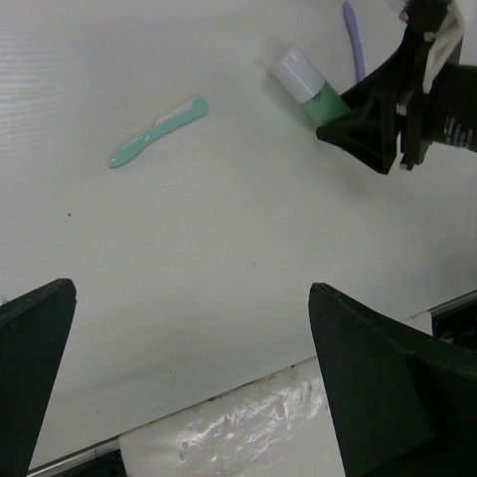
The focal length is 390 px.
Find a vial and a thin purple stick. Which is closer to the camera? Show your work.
Vial: at (323, 104), depth ~ 36.4 cm
Thin purple stick: at (361, 60), depth ~ 41.5 cm
Comparison: 36.4 < 41.5
Closer to the camera: vial
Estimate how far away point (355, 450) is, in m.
0.103
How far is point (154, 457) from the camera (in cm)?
36.5
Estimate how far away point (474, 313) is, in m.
0.517
